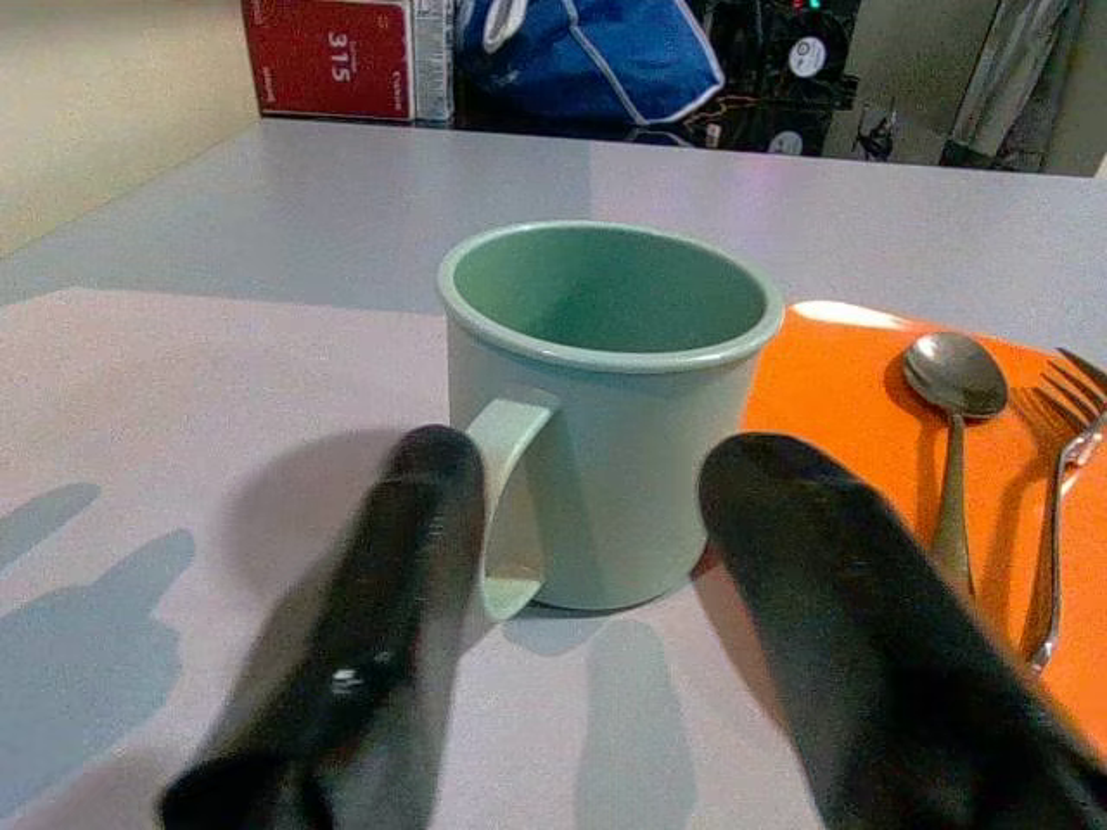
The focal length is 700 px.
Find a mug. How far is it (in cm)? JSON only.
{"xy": [578, 363], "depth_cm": 13.8}
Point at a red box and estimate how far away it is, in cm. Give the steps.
Pixel: (329, 59)
Opposite edges: (251, 60), (410, 60)
Span in pixels = 410 - 251 = 159 px
Real span ~ 15.3 cm
Distance from the camera = focal length * real span / span in pixels = 700 * 15.3 / 159 = 67.4 cm
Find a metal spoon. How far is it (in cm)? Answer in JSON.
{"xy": [952, 370], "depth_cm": 27.6}
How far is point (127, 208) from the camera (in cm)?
43.0
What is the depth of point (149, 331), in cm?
30.4
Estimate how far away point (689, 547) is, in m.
0.186
